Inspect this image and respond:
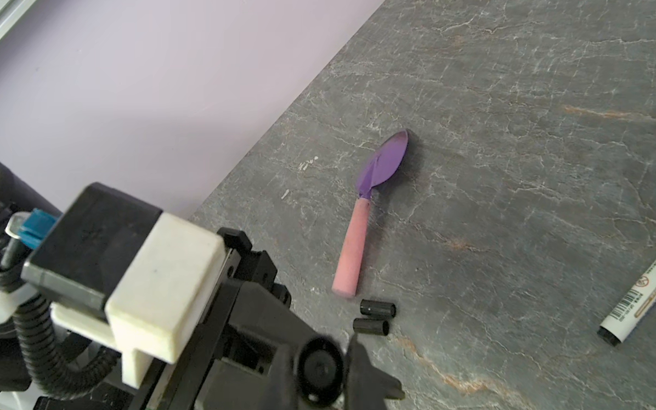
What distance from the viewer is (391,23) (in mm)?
604

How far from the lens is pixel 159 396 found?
0.155 metres

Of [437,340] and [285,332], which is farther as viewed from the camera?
[437,340]

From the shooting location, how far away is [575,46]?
39.0cm

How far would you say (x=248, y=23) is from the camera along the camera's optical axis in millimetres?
585

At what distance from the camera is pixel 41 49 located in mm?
482

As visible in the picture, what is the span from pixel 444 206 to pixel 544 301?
0.122m

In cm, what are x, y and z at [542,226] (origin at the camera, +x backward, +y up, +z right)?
(-33.4, -1.5, 18.6)

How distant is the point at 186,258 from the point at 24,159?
0.616 m

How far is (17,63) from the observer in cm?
47.9

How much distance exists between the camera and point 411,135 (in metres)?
0.466

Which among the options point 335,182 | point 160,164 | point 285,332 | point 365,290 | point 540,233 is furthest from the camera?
point 160,164

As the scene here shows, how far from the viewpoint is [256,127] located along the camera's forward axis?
682mm

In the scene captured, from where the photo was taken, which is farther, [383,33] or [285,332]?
[383,33]

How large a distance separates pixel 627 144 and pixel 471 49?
21.5 centimetres

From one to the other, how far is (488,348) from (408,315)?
0.073 m

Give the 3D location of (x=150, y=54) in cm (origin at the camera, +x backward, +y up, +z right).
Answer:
(-54.5, 22.2, -27.9)

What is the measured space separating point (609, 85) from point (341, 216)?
30.2cm

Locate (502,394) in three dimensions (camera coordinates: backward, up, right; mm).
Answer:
(-301, -130, 130)

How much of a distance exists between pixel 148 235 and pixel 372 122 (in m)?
0.444

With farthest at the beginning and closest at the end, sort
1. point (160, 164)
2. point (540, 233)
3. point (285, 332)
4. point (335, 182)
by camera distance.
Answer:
point (160, 164) > point (335, 182) > point (540, 233) > point (285, 332)

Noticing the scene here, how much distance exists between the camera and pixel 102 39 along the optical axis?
50.8cm

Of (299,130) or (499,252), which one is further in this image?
(299,130)
